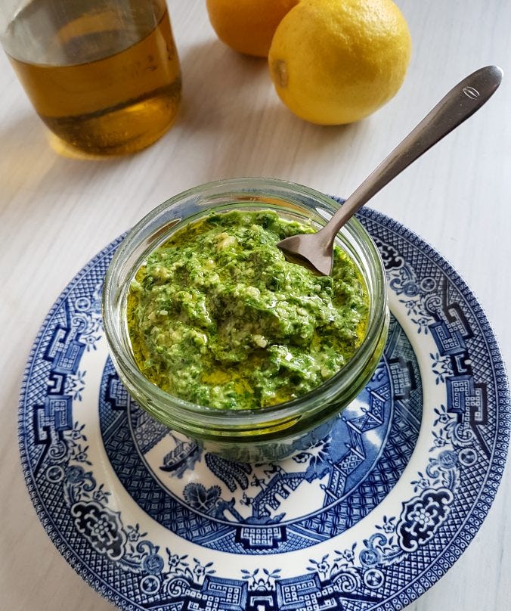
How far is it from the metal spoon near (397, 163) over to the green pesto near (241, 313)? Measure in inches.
2.8 in.
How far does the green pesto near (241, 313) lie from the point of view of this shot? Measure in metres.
0.289 m.
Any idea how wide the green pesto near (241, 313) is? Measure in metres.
0.073 m.
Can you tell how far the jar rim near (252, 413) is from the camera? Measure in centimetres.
27.0 cm.
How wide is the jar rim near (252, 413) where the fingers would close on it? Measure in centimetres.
8.6 cm.
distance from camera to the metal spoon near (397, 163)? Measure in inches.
12.2 in.
